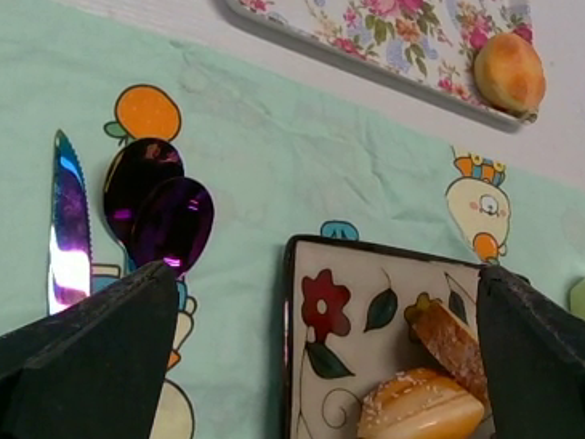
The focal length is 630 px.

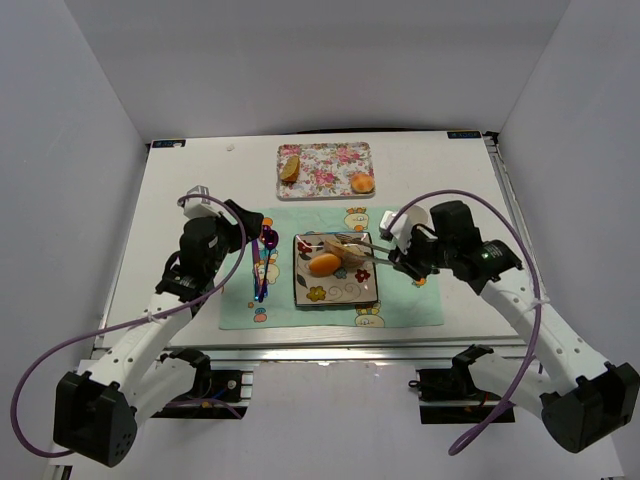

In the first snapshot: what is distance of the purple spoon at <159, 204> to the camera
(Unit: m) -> 0.310 meters
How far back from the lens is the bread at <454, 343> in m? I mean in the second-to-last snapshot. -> 0.343 meters
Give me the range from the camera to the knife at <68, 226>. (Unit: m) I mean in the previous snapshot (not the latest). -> 0.306 meters
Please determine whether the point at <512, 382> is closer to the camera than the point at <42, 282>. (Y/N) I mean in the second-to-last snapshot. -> Y
